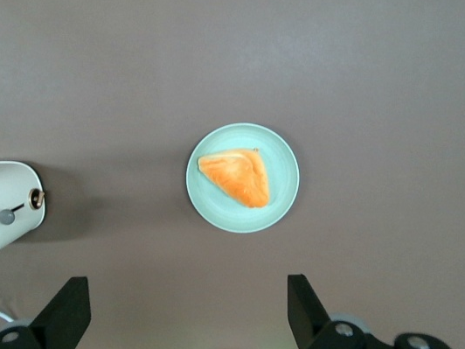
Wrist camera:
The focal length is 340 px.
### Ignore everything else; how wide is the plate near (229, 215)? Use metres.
0.200 m.

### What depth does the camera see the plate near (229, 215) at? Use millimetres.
622 mm.

